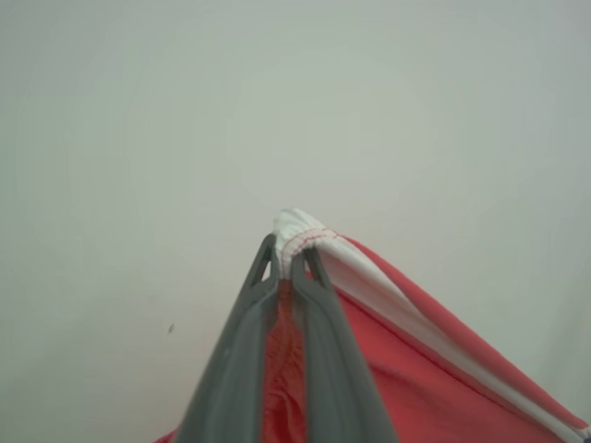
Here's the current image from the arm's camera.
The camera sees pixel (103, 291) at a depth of 253mm.
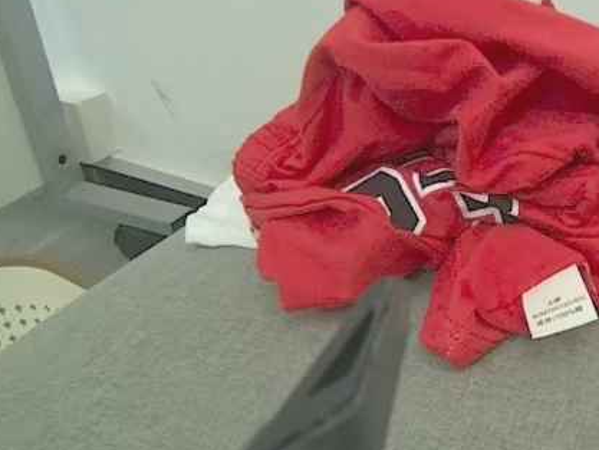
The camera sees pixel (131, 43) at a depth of 970mm.
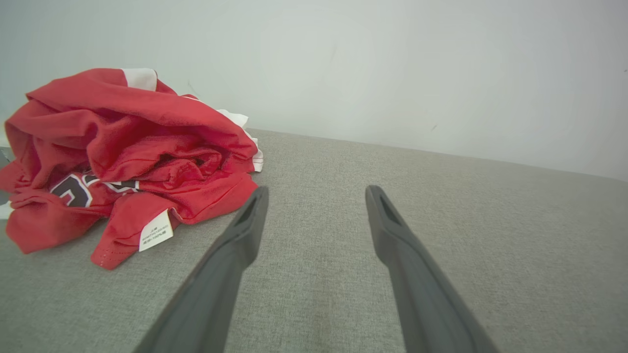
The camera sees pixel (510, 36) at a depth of 464mm.
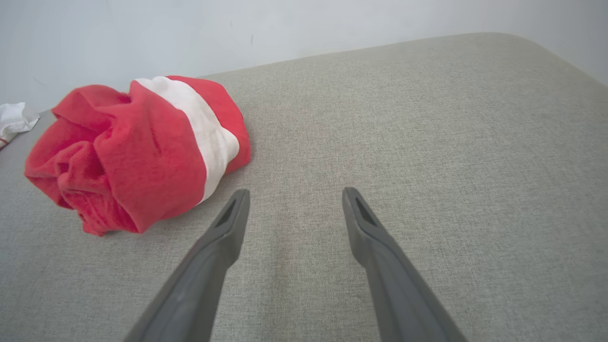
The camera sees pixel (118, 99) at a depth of 153mm.
